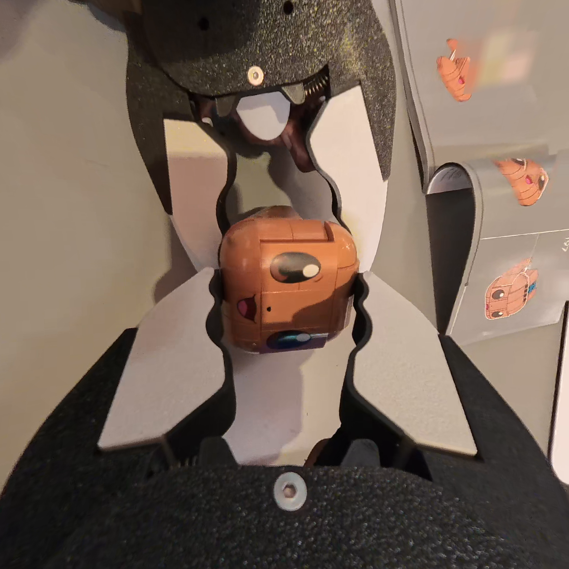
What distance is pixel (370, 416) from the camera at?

6.7cm

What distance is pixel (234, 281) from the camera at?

12.0cm

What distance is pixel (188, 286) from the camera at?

11.2cm

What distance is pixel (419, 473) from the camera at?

5.9cm

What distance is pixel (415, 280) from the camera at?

24.2cm

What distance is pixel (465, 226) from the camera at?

25.3cm

